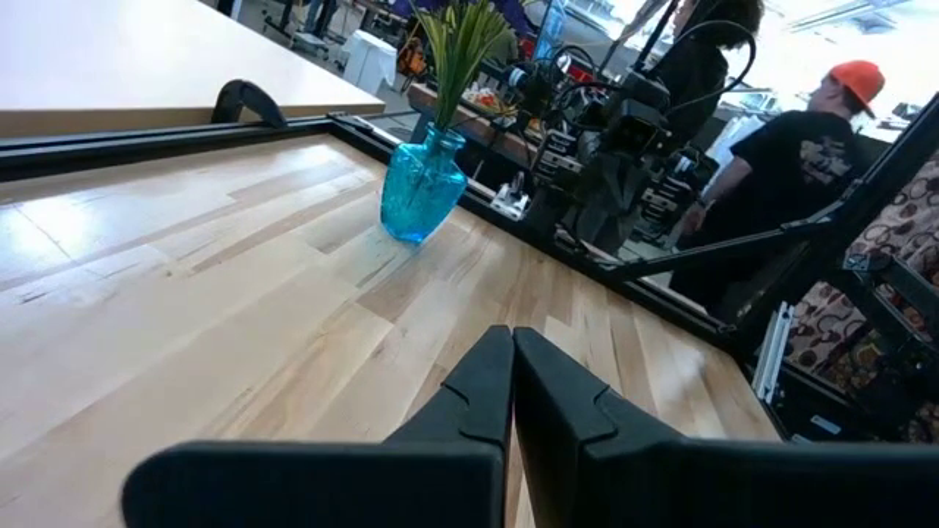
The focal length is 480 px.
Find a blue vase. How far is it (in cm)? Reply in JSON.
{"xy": [426, 178], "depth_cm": 49.7}
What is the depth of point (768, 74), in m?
4.868
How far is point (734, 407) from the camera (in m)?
0.572
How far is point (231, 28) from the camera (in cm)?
103.3
